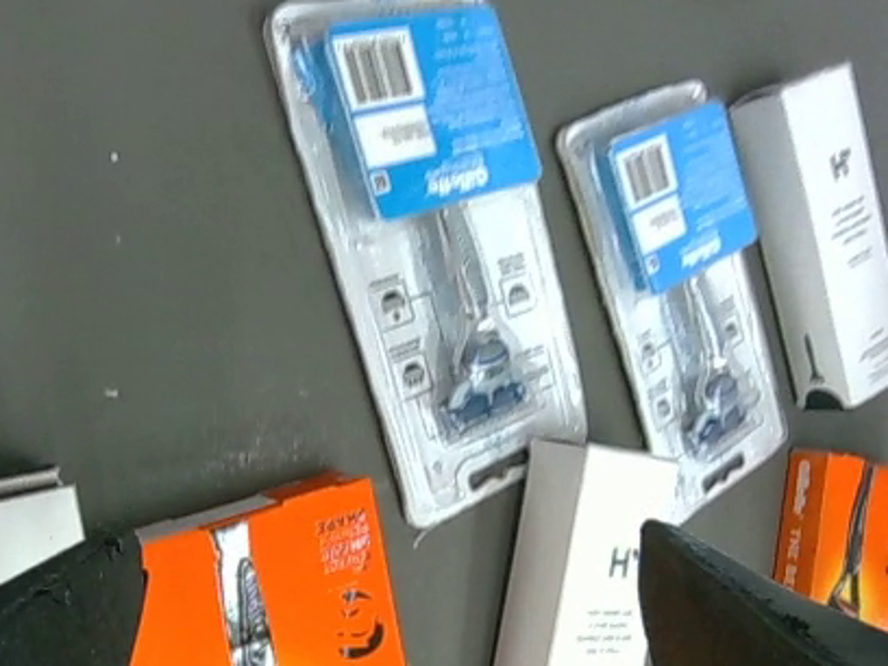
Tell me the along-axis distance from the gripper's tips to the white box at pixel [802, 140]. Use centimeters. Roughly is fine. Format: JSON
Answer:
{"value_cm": 30}
